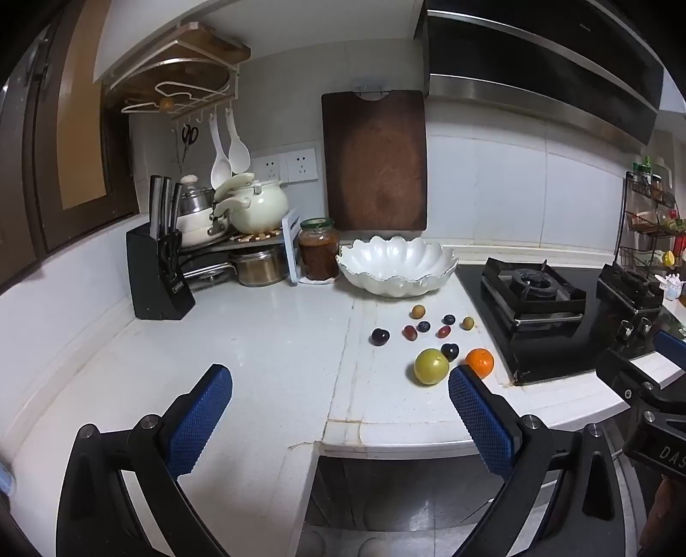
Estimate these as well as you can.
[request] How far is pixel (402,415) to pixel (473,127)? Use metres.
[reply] Roughly 0.718 metres in a straight line.
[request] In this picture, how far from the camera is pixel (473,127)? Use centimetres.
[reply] 55.2 centimetres, roughly.
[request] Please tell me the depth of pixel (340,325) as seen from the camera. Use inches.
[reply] The camera is 19.0 inches from pixel (340,325).
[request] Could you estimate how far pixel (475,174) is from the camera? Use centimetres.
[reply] Approximately 61.6 centimetres.
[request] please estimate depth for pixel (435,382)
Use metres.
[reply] Its depth is about 0.323 metres.
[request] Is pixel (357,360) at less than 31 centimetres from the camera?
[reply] no
